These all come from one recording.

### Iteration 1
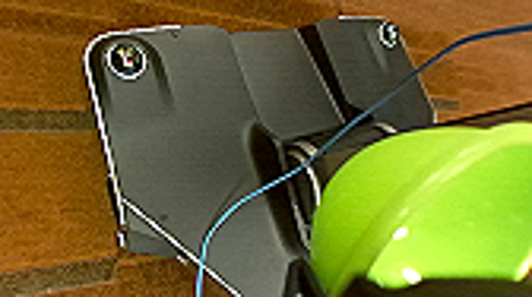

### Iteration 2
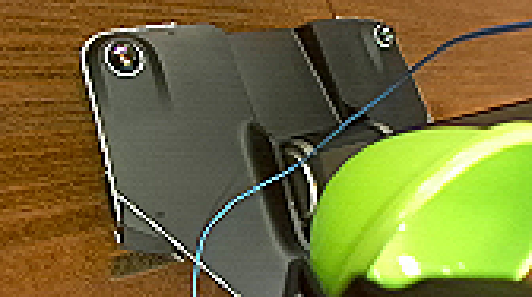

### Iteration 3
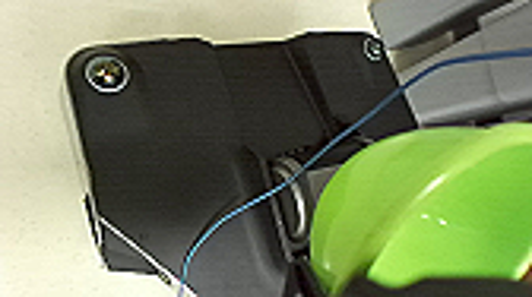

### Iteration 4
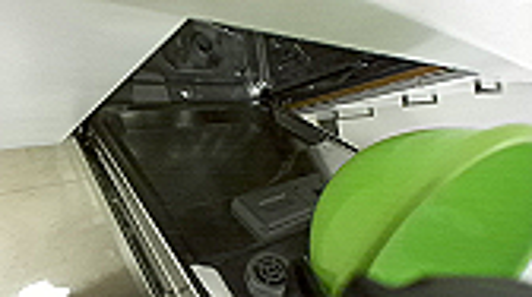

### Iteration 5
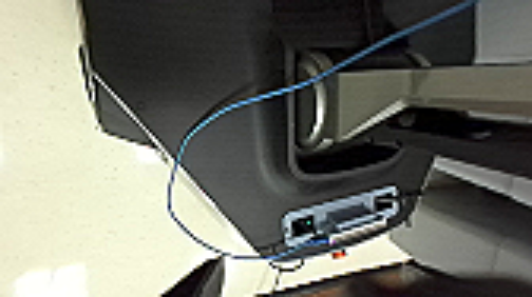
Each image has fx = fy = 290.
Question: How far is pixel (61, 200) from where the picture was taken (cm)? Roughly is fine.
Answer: 62

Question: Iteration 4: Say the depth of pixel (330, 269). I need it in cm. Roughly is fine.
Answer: 11

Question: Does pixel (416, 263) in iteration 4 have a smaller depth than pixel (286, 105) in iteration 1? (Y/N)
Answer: Y

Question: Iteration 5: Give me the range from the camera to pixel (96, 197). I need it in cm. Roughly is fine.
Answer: 64

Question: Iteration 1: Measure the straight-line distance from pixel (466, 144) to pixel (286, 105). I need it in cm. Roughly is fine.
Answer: 45

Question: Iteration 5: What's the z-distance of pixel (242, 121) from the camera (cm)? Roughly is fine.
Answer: 38

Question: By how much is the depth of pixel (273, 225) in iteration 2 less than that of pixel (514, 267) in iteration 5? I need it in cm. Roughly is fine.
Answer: 30

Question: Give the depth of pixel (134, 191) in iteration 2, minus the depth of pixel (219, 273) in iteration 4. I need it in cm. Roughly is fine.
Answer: 7

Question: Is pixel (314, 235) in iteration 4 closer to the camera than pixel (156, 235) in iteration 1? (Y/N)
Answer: Y

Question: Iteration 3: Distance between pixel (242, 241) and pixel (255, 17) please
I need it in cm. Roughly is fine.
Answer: 73

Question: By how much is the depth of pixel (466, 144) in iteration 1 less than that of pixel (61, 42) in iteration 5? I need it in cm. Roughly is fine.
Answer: 46

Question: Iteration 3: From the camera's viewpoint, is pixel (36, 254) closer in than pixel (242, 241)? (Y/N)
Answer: N

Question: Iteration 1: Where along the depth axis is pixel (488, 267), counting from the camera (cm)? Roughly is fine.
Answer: 14

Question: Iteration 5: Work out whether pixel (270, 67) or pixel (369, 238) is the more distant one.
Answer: pixel (369, 238)

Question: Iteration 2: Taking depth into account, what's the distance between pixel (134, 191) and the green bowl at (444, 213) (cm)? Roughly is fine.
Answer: 36

